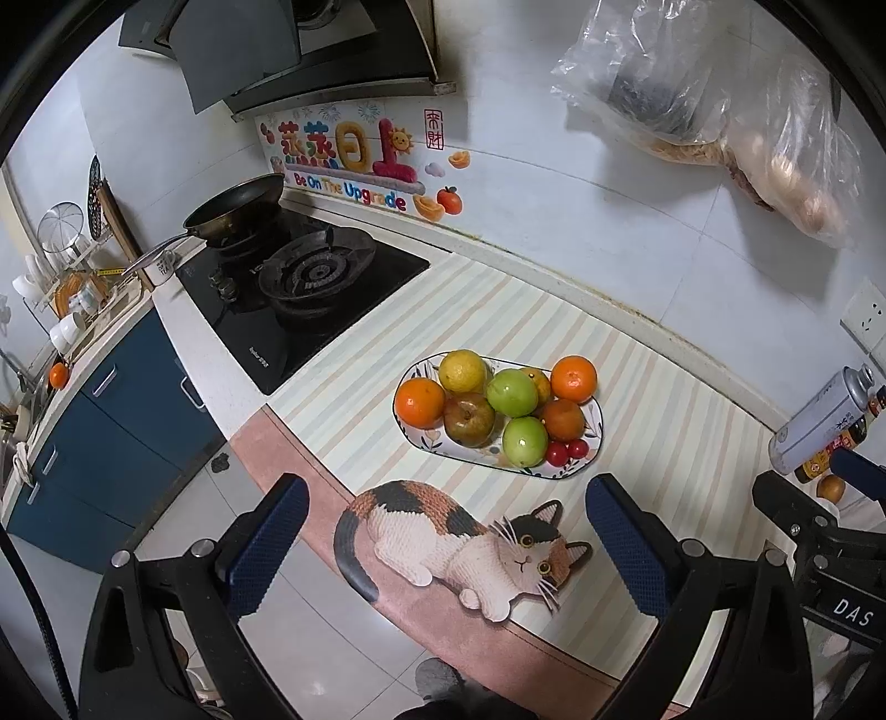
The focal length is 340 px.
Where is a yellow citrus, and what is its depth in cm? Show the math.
Pixel: (462, 369)
Opposite edges: (438, 373), (487, 369)
Span in the image = sqrt((487 - 438)^2 + (373 - 369)^2) = 49 px
Actual span: about 6.4 cm
Distance = focal length * actual span / span in the image = 340 * 6.4 / 49 = 44.4 cm
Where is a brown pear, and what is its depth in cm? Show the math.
Pixel: (469, 418)
Opposite edges: (469, 392), (469, 447)
Span in the image = 447 - 392 = 55 px
Actual span: about 6.4 cm
Distance = focal length * actual span / span in the image = 340 * 6.4 / 55 = 39.6 cm
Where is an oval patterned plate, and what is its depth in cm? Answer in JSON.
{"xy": [592, 454], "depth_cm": 38.8}
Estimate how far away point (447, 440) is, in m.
0.431
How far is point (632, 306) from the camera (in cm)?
50.6
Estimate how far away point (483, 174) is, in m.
0.516
